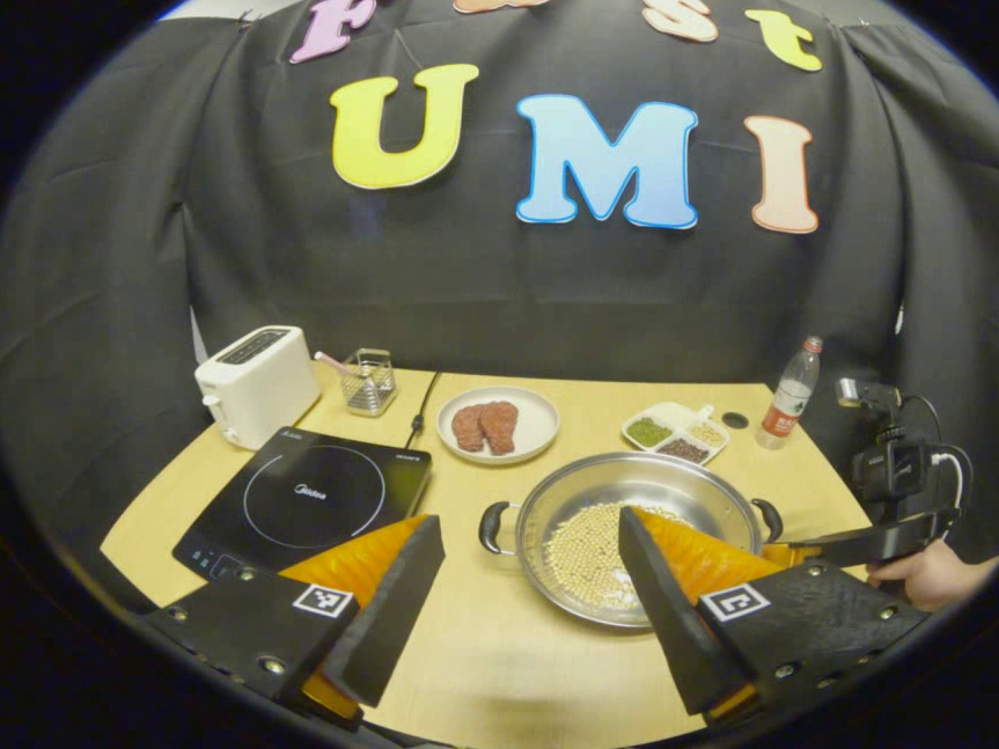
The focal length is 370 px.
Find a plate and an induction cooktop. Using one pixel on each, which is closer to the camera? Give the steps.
Plate: at (537, 426), depth ≈ 66.9 cm
Induction cooktop: at (321, 486), depth ≈ 41.7 cm
Depths: 41.7 < 66.9
Closer: induction cooktop
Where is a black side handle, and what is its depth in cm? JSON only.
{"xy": [758, 501], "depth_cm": 38.7}
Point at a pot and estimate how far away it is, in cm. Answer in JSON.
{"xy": [630, 478], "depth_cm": 49.0}
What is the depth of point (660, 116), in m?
0.626
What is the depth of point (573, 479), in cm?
46.5
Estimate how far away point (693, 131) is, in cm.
63.4
